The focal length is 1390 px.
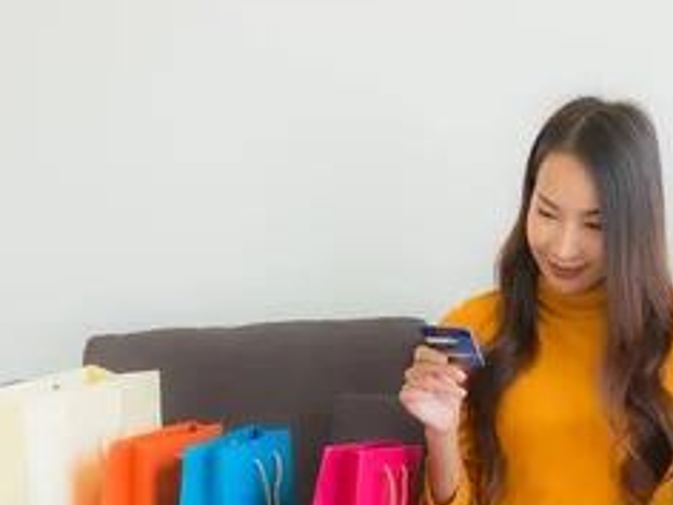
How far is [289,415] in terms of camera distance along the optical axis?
2.18 meters

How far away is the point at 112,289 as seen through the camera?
8.34 ft

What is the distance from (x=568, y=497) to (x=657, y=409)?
17 cm

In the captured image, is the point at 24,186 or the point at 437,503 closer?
the point at 437,503

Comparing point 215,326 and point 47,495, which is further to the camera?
point 215,326

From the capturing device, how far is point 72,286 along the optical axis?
8.38ft

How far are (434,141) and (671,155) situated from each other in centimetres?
41

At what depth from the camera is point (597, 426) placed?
1.82 meters

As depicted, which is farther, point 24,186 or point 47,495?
point 24,186

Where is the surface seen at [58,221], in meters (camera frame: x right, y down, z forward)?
(-0.49, -0.05, 2.56)

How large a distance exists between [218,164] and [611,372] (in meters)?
0.97

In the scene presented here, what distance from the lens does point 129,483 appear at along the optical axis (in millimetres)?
1768

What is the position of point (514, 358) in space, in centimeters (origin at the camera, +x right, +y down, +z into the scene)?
(24, 14, 188)

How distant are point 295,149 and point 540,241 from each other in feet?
2.59

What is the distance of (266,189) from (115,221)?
28cm

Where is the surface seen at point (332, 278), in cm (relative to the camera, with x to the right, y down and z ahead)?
(-1, 5, 248)

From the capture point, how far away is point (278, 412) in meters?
2.19

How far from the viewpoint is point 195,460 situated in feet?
5.67

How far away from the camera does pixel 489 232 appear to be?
7.97 feet

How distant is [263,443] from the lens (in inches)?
73.5

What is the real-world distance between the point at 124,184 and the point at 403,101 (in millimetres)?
517
